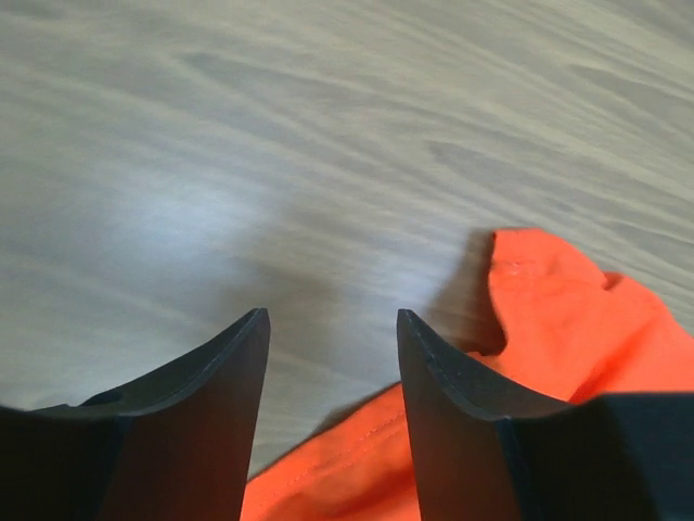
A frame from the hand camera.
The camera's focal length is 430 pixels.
**Question:** camera to point [378, 250] distance pls
(in centimetres) A rough figure will do.
**Answer:** 21 centimetres

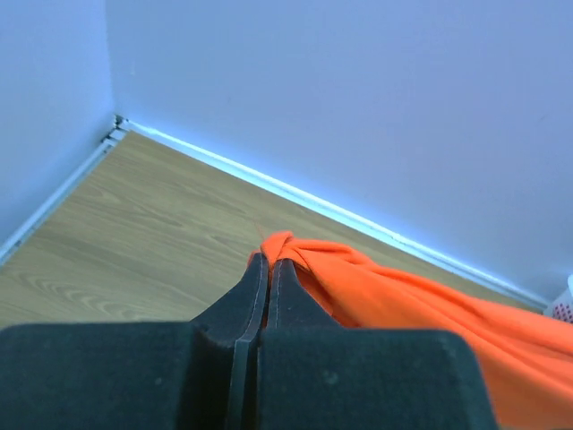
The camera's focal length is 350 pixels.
**Question:** camera to point [285, 24] distance pls
(in centimetres) A rough figure will do.
**Answer:** 49 centimetres

